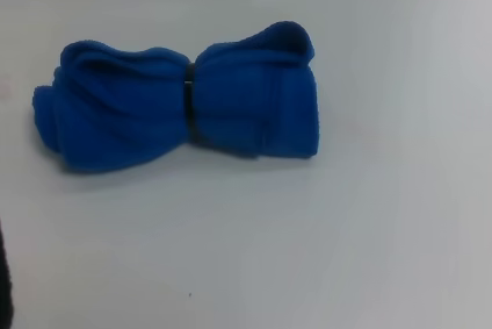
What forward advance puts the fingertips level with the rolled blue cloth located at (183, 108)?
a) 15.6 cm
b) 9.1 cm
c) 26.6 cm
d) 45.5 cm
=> c) 26.6 cm
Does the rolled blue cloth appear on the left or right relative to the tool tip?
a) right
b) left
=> b) left
